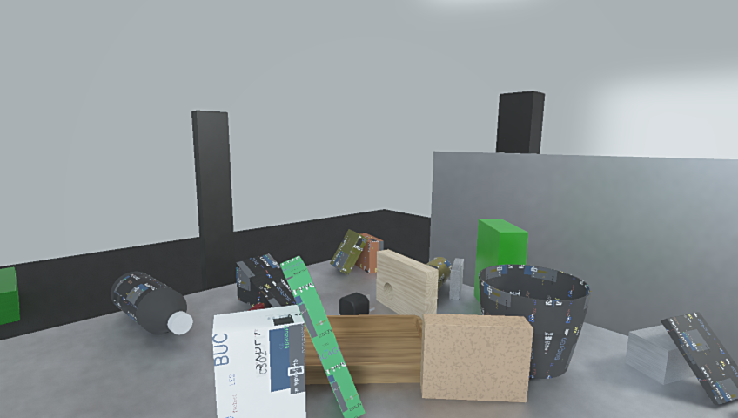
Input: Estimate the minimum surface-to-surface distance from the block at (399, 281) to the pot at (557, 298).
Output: Around 7.3 cm.
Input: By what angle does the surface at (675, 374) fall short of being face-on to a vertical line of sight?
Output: Around 90°.
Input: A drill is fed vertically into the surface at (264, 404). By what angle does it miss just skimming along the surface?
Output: Around 0°.
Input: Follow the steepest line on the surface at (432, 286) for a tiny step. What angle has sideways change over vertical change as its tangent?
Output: Around 0°.
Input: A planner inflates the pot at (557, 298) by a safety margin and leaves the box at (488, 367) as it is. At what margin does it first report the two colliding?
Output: Around 1.3 cm.
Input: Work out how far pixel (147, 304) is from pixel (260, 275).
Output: Around 19.2 cm.
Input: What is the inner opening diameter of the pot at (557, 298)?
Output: Around 13.7 cm.
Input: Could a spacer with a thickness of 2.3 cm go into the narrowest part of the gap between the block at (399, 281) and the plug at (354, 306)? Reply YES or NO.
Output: YES.
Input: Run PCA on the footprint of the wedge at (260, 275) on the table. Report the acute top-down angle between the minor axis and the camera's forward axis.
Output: Around 37°.
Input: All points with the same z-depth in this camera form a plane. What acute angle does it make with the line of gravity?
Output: Around 10°.
